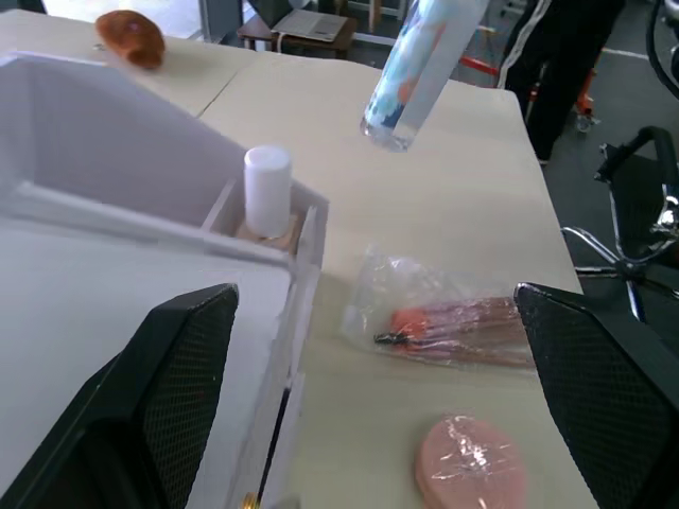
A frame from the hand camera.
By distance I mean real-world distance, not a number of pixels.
Compute the norm of the vector from point (150, 265) to point (120, 38).
about 0.508 m
Is it the case that point (150, 265) is closer to the camera than point (120, 38)? Reply YES or NO.
YES
I'm trying to figure out if point (347, 264) or point (607, 464) is closer to the camera. Which?
point (607, 464)
